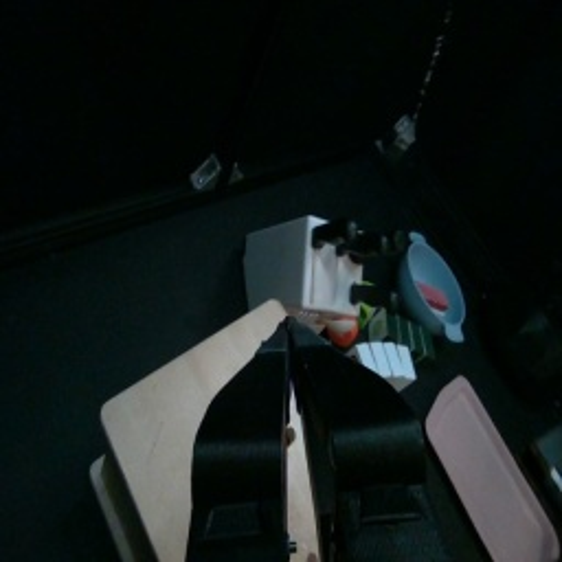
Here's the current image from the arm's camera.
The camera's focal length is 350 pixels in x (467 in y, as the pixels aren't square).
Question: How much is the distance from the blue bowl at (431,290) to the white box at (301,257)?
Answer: 32.9 cm

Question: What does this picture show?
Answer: A black gripper reaches over a dark surface with wooden boards, a white block with black handles, a bowl, a pink tray and some small colourful items.

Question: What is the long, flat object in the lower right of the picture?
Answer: It is a pink tray with rounded corners.

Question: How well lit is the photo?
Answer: It is dimly lit, with much of the background nearly black.

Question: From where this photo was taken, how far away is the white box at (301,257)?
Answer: 31.0 cm

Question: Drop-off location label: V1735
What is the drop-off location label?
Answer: V1735

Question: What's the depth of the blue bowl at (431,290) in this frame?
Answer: 55.2 cm

